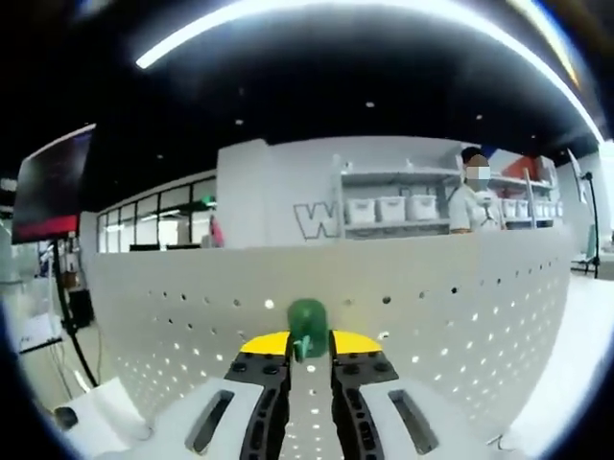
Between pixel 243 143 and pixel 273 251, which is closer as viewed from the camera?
pixel 273 251

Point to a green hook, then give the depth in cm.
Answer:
(307,321), 12.0 cm

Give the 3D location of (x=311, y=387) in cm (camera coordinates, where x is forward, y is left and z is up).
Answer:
(12.5, 0.0, -11.5)

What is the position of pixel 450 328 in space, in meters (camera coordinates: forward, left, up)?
(0.113, -0.103, -0.067)

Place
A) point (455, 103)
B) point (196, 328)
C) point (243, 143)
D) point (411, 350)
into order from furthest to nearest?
point (243, 143)
point (455, 103)
point (196, 328)
point (411, 350)

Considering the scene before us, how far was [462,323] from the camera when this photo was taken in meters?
0.11

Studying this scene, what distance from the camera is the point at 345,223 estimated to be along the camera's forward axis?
2067 mm

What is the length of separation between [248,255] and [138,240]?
547.7cm

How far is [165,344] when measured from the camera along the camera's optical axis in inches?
5.65

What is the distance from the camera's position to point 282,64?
1.46 meters

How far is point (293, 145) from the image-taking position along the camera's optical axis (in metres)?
2.77

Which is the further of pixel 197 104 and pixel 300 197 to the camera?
pixel 300 197

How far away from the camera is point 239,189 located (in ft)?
8.68

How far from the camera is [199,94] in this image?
5.313 feet

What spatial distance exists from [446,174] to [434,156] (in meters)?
0.70

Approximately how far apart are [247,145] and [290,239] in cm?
153.9

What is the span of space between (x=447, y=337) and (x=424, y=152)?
10.171 feet

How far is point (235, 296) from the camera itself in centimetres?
13.2
